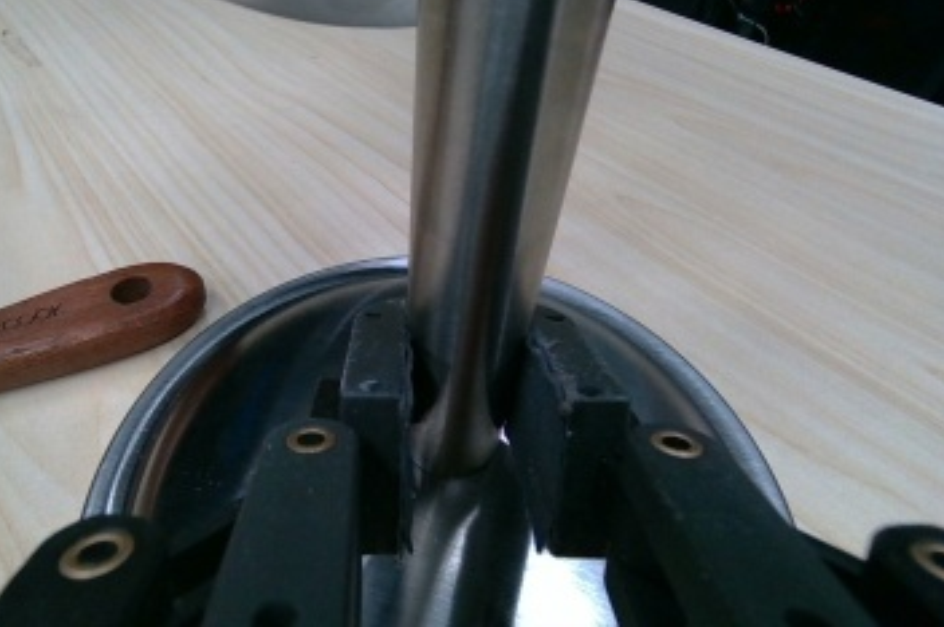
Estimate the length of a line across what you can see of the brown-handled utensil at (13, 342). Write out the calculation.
True size ≈ 1.9 cm
Edges: (3, 310), (26, 384)
Size in pixels = √((26 - 3)² + (384 - 310)²) = 77 px
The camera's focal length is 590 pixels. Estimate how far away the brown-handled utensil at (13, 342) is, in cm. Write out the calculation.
Distance from the camera = focal length · true size / size in pixels = 590 · 1.9 / 77 = 14.6 cm
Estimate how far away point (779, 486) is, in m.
0.129
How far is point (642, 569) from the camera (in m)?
0.064
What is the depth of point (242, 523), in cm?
5.5
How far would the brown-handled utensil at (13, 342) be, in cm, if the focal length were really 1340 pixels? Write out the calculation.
Distance from the camera = focal length · true size / size in pixels = 1340 · 1.9 / 77 = 33.1 cm
